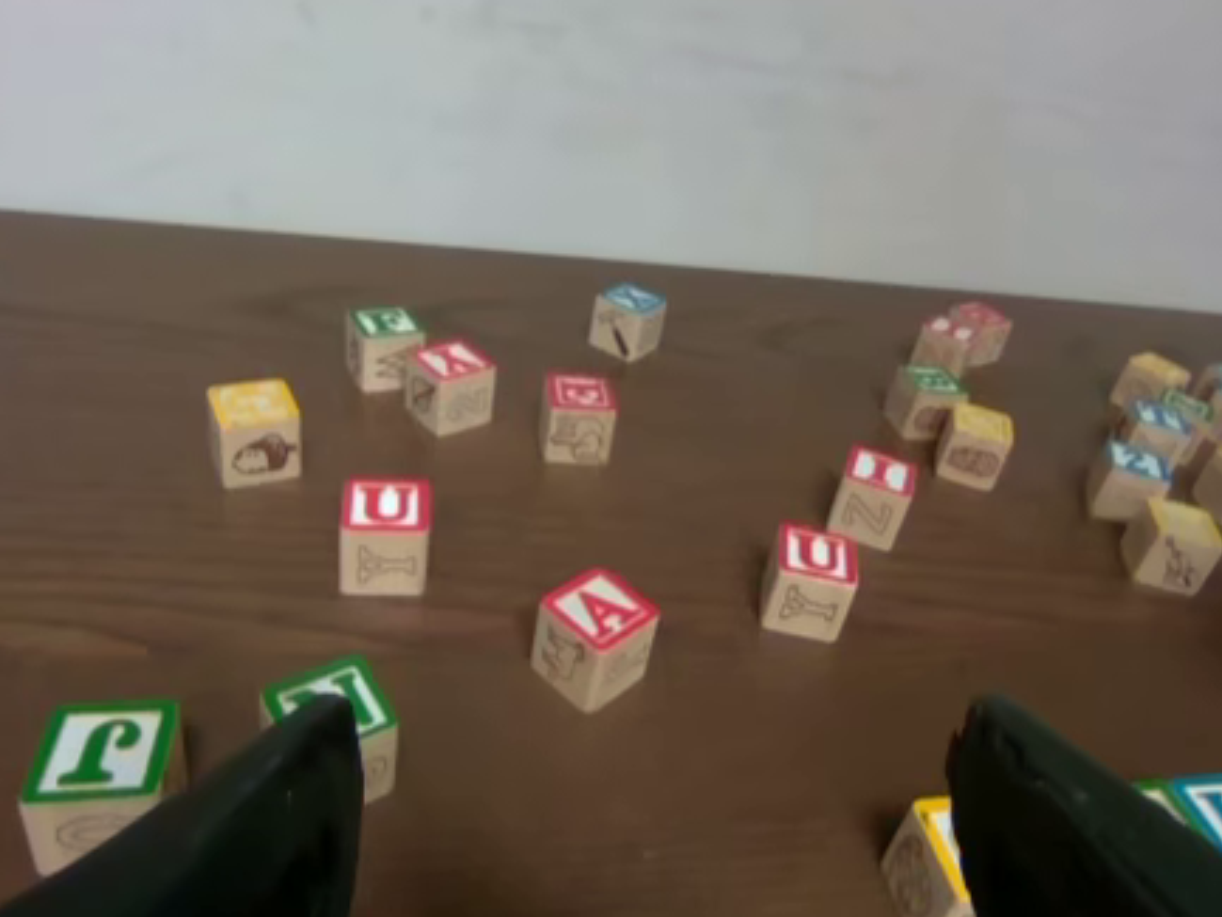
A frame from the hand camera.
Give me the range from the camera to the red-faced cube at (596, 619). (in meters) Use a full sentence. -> The estimated depth of the red-faced cube at (596, 619) from the camera is 0.299 m.
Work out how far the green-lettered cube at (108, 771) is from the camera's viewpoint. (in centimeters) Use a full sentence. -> From where the picture was taken, the green-lettered cube at (108, 771) is about 22.4 cm away.
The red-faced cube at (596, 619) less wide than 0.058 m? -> yes
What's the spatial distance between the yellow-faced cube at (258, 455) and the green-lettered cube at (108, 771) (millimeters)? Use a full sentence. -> Taking depth into account, the yellow-faced cube at (258, 455) and the green-lettered cube at (108, 771) are 159 mm apart.
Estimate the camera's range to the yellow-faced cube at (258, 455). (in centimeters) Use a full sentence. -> The depth of the yellow-faced cube at (258, 455) is 36.3 cm.
